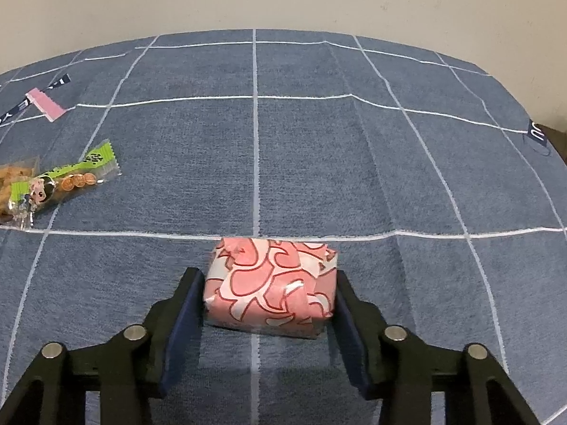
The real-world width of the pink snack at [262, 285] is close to 4.7 centimetres.
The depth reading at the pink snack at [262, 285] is 10.2 centimetres.
